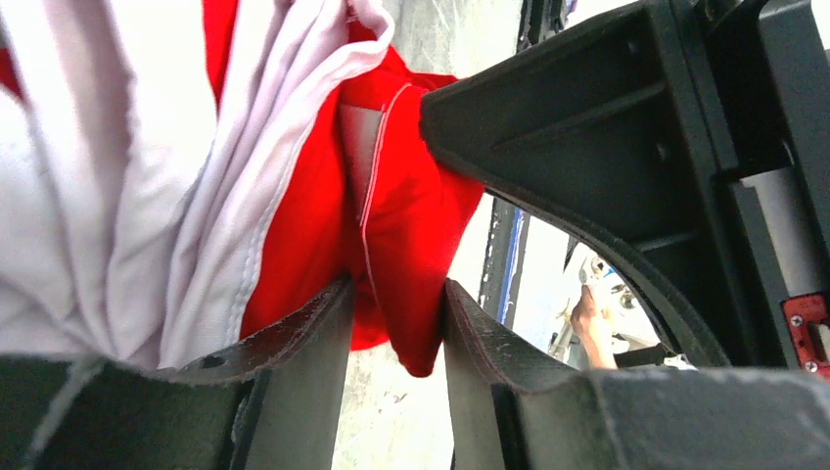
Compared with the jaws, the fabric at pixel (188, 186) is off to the left.
